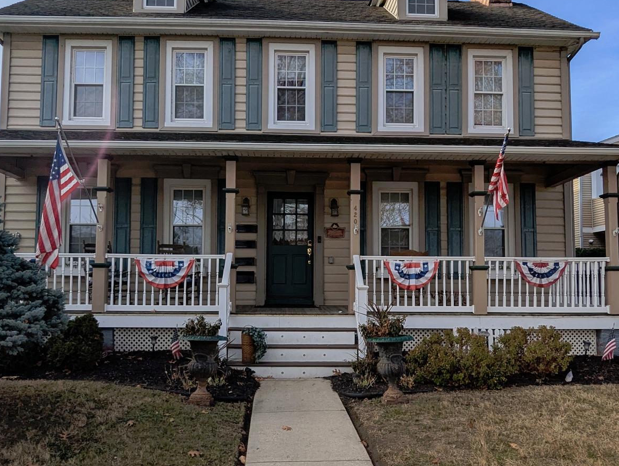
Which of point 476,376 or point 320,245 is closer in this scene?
point 476,376

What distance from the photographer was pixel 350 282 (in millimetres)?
9127

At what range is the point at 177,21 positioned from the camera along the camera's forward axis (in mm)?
9860

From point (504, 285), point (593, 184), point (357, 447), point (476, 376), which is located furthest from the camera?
point (593, 184)

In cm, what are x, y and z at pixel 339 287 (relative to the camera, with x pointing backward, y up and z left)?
(-1000, -110, -60)

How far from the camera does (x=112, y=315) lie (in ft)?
26.7

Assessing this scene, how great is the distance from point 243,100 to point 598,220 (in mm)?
16441

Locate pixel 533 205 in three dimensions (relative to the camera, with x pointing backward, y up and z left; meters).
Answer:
(-10.39, 0.55, -4.60)

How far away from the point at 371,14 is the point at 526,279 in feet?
21.6

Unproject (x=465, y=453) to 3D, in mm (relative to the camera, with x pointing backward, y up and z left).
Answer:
(-4426, -1971, -1395)

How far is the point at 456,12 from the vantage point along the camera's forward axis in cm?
1129

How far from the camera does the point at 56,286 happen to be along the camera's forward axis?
28.4 feet

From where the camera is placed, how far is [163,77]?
397 inches

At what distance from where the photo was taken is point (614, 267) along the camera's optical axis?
8.73 meters

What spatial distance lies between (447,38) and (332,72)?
2.40m

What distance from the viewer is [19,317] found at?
4.64 meters

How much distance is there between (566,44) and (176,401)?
394 inches

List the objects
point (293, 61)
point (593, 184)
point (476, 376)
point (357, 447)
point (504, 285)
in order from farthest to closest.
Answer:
1. point (593, 184)
2. point (293, 61)
3. point (504, 285)
4. point (476, 376)
5. point (357, 447)

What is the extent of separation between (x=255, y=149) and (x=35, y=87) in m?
4.87

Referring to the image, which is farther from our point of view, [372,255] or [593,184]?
[593,184]

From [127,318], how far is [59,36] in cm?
586

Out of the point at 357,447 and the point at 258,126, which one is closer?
the point at 357,447

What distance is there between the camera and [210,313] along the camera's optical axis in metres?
8.29
